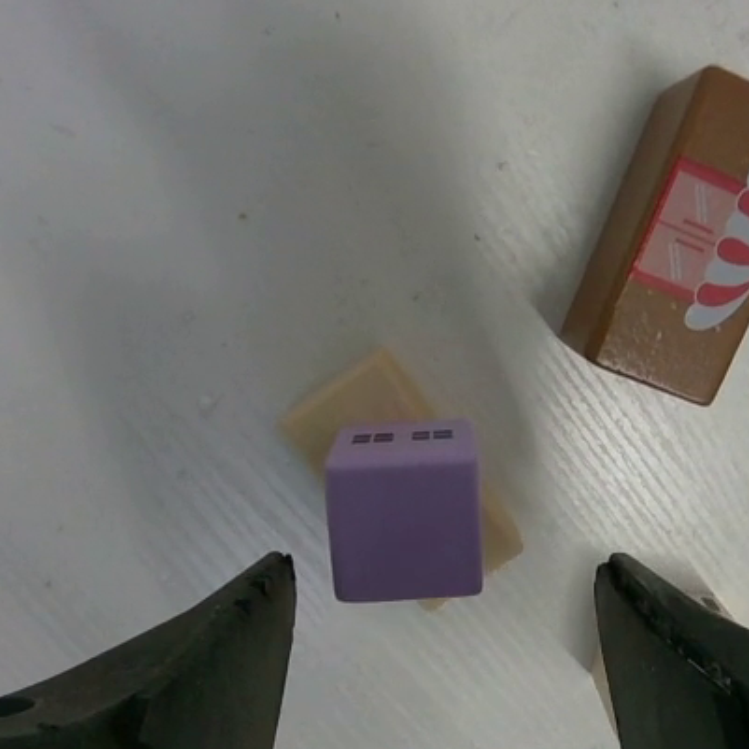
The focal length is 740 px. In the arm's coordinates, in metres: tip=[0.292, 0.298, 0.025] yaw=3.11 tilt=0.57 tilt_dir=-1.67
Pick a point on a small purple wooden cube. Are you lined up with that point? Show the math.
Small purple wooden cube: at (400, 490)
Spot straight below the gripper: (443, 568)
Error right in the picture ≈ -0.008 m
Error up in the picture ≈ 0.017 m
Picture right, in the arm's axes = (cos(yaw), sin(yaw)) = (cos(3.11), sin(3.11)) = (-1.000, 0.032)
Picture up, in the arm's axes = (-sin(yaw), cos(yaw)) = (-0.032, -1.000)
Move = error right × picture right + error up × picture up = -0.008 × (-1.000, 0.032) + 0.017 × (-0.032, -1.000) = (0.007, -0.017) m
New position = tip + move = (0.292, 0.298) + (0.007, -0.017) = (0.299, 0.281) m
Length of the move = √(0.007² + (-0.017)²) = 0.018 m
Lined up (within 0.02 m)? 0.018 < 0.02, so yes
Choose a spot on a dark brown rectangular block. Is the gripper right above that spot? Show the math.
Dark brown rectangular block: at (729, 159)
Spot straight below the gripper: (443, 568)
Error right in the picture ≈ 0.056 m
Error up in the picture ≈ 0.078 m
Picture right, in the arm's axes = (cos(yaw), sin(yaw)) = (cos(3.11), sin(3.11)) = (-1.000, 0.032)
Picture up, in the arm's axes = (-sin(yaw), cos(yaw)) = (-0.032, -1.000)
Move = error right × picture right + error up × picture up = 0.056 × (-1.000, 0.032) + 0.078 × (-0.032, -1.000) = (-0.058, -0.076) m
New position = tip + move = (0.292, 0.298) + (-0.058, -0.076) = (0.234, 0.222) m
Length of the move = √((-0.058)² + (-0.076)²) = 0.096 m
Lined up (within 0.02 m)? 0.096 ≥ 0.02, so no
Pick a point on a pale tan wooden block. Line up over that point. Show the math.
Pale tan wooden block: at (376, 391)
Spot straight below the gripper: (443, 568)
Error right in the picture ≈ -0.014 m
Error up in the picture ≈ 0.032 m
Picture right, in the arm's axes = (cos(yaw), sin(yaw)) = (cos(3.11), sin(3.11)) = (-1.000, 0.032)
Picture up, in the arm's axes = (-sin(yaw), cos(yaw)) = (-0.032, -1.000)
Move = error right × picture right + error up × picture up = -0.014 × (-1.000, 0.032) + 0.032 × (-0.032, -1.000) = (0.013, -0.032) m
New position = tip + move = (0.292, 0.298) + (0.013, -0.032) = (0.305, 0.266) m
Length of the move = √(0.013² + (-0.032)²) = 0.035 m
Lined up before the move (within 0.02 m)? 0.035 ≥ 0.02, so no
